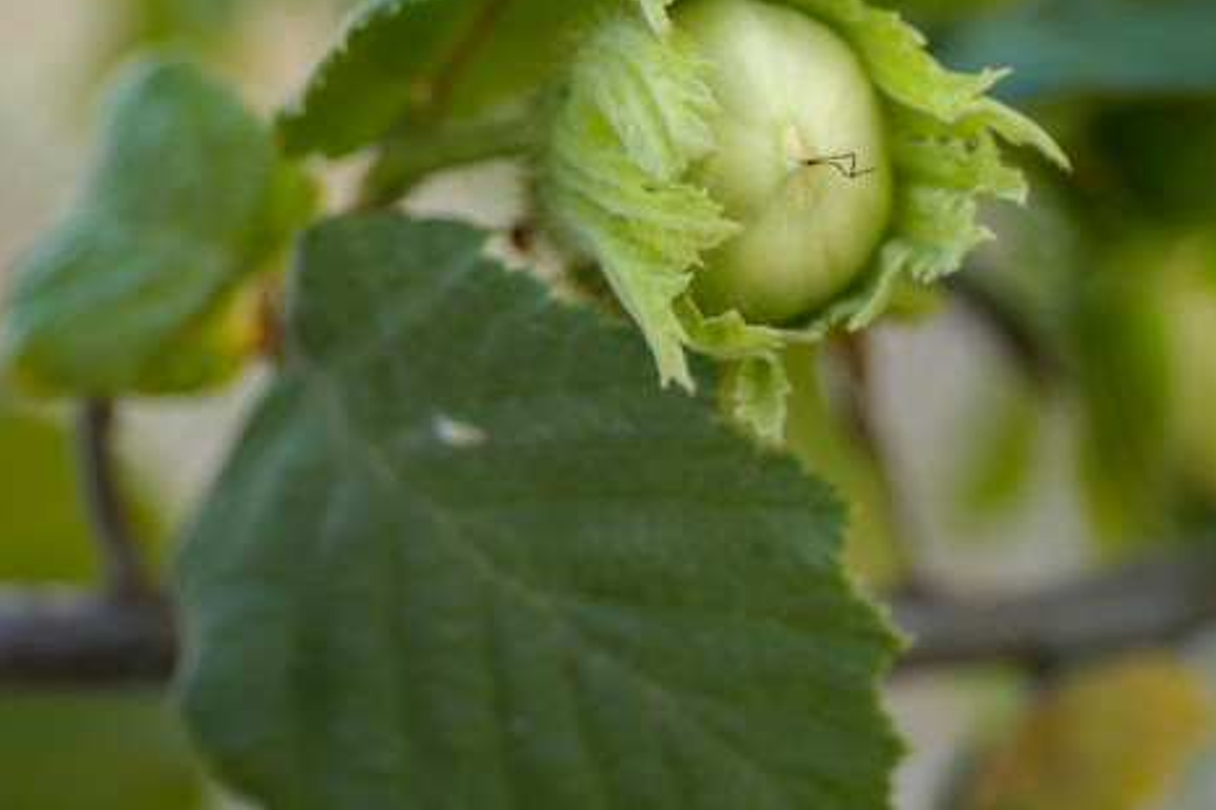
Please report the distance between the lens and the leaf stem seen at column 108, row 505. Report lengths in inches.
6.8 inches

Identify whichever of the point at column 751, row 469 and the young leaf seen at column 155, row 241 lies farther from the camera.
the young leaf seen at column 155, row 241

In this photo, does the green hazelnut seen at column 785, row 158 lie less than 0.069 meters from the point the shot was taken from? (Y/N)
N

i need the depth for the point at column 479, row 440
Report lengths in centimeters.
14.7 centimeters

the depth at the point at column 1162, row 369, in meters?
0.196 meters

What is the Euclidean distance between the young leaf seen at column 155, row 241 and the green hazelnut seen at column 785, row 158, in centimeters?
4.5 centimeters

